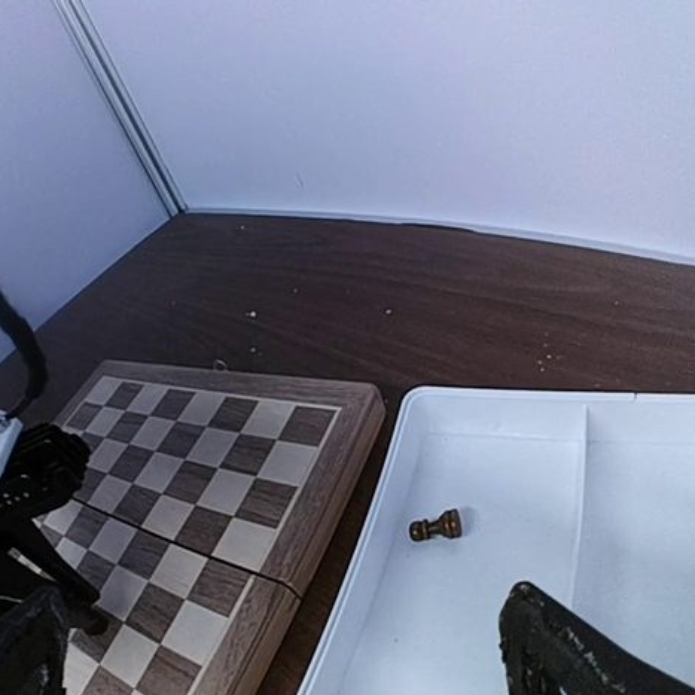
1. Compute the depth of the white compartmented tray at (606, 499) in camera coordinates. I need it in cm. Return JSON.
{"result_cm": 22.5}
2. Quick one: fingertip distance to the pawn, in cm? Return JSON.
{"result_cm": 17.7}
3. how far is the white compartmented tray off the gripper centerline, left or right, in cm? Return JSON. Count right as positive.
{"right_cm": 17.5}
